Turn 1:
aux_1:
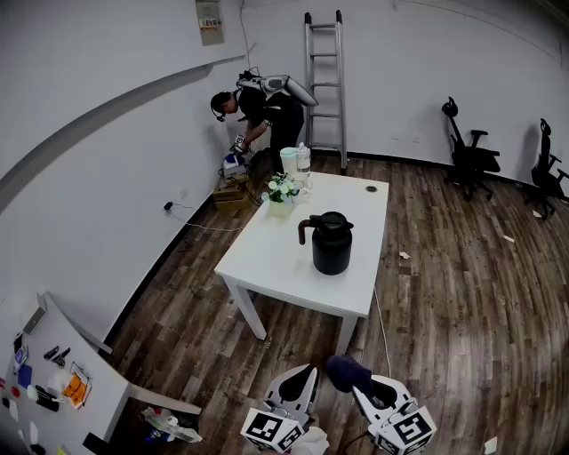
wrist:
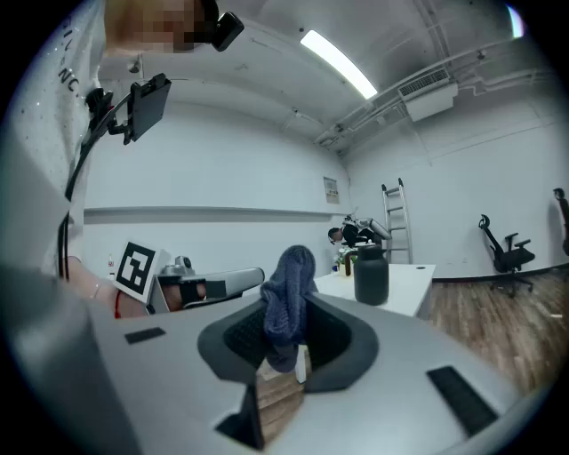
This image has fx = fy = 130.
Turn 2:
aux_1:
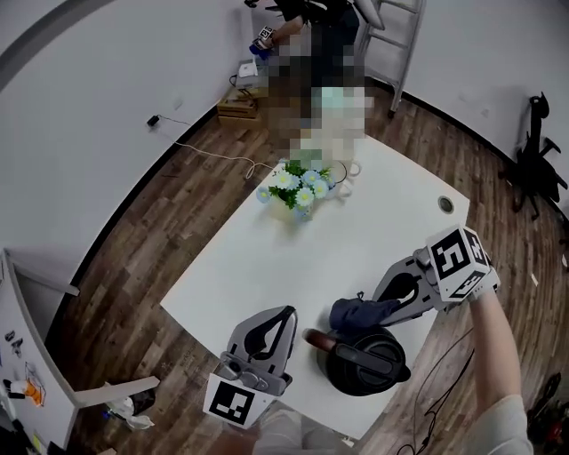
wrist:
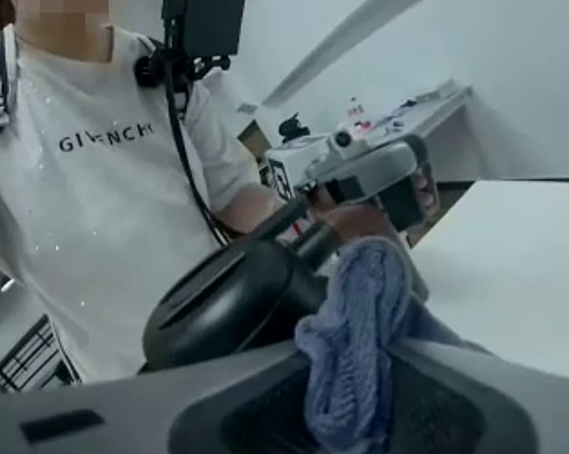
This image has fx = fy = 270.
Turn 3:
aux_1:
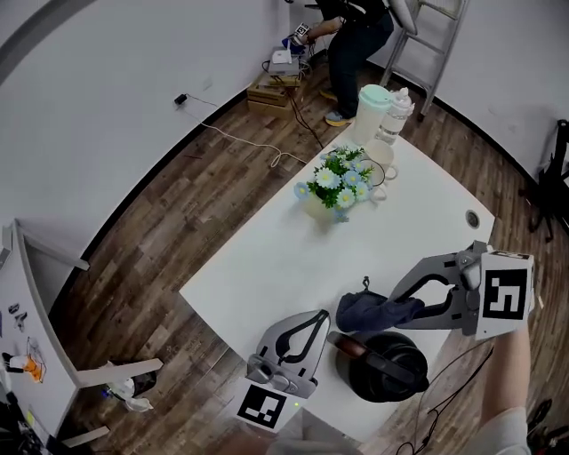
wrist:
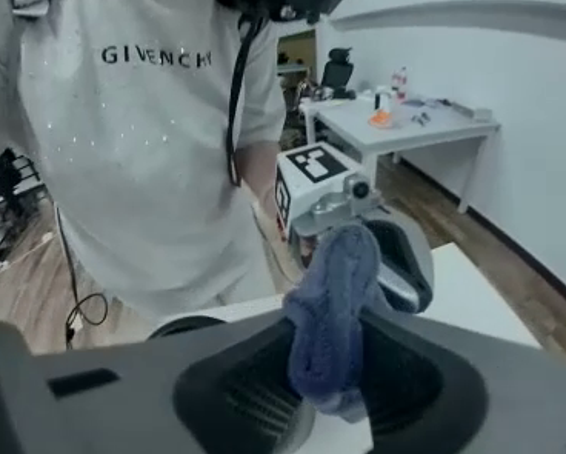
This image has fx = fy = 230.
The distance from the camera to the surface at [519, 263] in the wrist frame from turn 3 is 1.05 m.
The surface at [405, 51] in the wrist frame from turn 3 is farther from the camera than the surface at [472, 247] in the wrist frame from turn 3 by 0.21 m.
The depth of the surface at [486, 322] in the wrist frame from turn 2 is 0.23 m.
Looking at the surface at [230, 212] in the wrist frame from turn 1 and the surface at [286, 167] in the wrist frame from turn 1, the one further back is the surface at [286, 167] in the wrist frame from turn 1.
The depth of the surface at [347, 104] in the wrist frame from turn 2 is 2.24 m.
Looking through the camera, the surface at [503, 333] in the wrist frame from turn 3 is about 0.27 m away.
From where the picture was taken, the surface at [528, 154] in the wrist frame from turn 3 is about 0.83 m away.
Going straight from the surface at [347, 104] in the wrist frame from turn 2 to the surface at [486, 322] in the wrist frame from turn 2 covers 2.36 m.
